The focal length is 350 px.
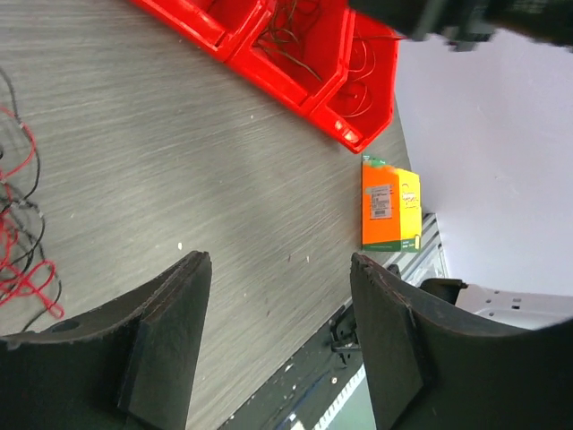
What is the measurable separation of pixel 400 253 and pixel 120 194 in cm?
50.8

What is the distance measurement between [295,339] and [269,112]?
0.935 ft

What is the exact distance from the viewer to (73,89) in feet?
0.91

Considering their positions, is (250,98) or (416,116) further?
(416,116)

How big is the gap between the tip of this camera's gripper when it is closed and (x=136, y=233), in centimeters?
20.5

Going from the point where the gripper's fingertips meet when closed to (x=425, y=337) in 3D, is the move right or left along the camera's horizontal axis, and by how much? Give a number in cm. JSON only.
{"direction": "right", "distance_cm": 3.2}

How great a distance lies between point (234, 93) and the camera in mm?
393

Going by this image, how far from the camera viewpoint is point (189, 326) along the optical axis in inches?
4.62

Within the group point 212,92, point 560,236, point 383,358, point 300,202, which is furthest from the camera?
point 560,236

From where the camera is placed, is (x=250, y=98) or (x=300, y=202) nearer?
(x=250, y=98)

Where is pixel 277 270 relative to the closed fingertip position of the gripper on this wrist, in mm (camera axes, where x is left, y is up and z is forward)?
(9, -47, 276)

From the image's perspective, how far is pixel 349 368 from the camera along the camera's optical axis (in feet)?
1.70

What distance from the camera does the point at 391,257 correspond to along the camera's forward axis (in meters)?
0.63

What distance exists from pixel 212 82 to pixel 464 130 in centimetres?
50.4

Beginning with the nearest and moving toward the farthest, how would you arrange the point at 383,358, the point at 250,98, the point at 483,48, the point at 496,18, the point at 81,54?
the point at 383,358 → the point at 496,18 → the point at 81,54 → the point at 250,98 → the point at 483,48

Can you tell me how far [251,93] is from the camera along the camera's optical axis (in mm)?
410

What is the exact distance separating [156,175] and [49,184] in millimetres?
86

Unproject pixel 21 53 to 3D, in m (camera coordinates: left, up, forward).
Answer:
(0.195, 0.120, 0.255)

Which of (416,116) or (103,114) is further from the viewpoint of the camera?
(416,116)

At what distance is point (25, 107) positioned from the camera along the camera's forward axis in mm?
255

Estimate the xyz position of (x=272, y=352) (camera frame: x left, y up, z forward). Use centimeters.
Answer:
(1.8, -16.0, 41.4)

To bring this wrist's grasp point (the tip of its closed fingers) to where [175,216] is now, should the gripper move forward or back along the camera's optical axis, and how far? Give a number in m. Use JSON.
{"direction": "forward", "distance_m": 0.186}

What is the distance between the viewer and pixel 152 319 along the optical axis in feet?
0.28

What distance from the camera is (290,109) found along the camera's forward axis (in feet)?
1.50

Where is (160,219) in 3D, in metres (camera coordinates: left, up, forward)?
(0.117, -0.002, 0.325)

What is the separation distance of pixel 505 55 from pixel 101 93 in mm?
612

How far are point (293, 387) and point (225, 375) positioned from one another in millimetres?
110
